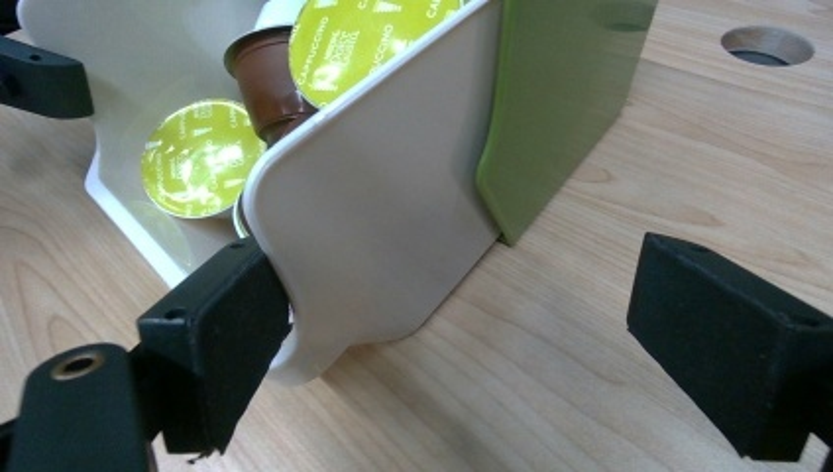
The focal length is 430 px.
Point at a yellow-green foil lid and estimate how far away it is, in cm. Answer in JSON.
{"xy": [203, 148], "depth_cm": 16.3}
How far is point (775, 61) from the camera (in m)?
0.287
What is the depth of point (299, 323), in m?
0.092
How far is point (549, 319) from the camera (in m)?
0.169
